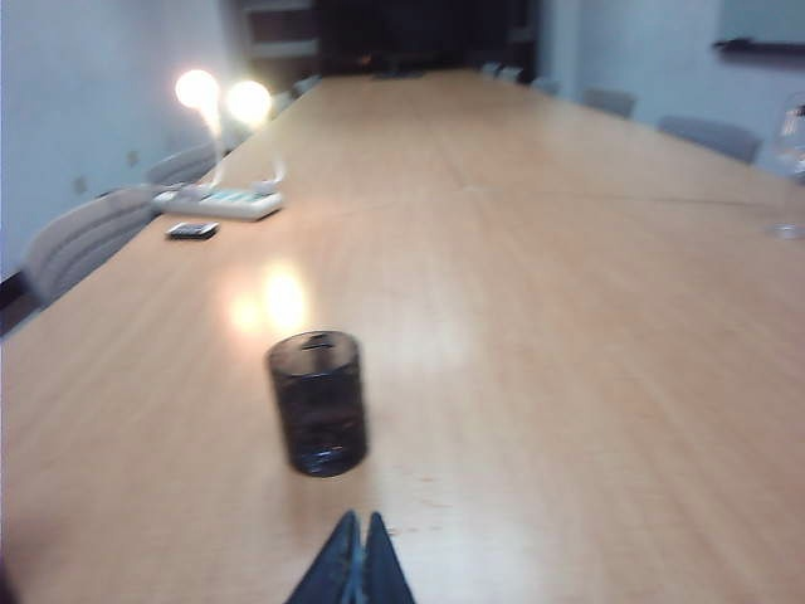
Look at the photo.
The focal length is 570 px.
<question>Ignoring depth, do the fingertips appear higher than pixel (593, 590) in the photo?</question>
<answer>Yes.</answer>
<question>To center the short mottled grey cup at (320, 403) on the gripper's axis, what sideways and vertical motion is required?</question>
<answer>The in-plane displacement from the gripper axis to the short mottled grey cup at (320, 403) amounts to 7 cm left and 22 cm down.</answer>
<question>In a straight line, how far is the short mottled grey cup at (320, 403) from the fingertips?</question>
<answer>Straight-line range from the fingertips to the short mottled grey cup at (320, 403): 35 cm.</answer>
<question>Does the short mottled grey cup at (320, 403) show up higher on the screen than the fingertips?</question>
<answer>Yes.</answer>
